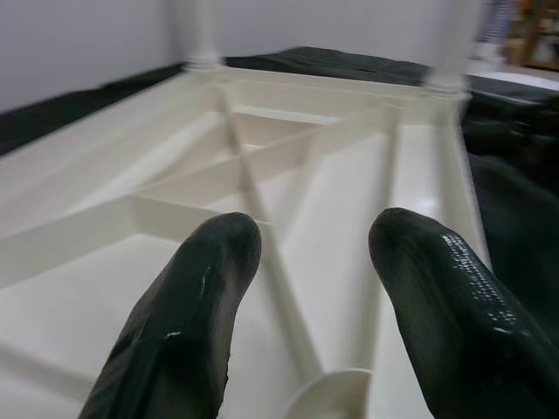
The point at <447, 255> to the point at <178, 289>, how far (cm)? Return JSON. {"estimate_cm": 5.1}
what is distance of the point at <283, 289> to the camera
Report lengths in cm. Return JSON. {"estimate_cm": 16.7}
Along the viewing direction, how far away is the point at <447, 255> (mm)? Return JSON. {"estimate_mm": 68}
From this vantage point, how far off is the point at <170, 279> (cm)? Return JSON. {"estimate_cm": 6.5}
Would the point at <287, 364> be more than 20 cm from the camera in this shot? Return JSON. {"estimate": false}
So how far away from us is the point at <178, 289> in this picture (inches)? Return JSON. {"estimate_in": 2.4}
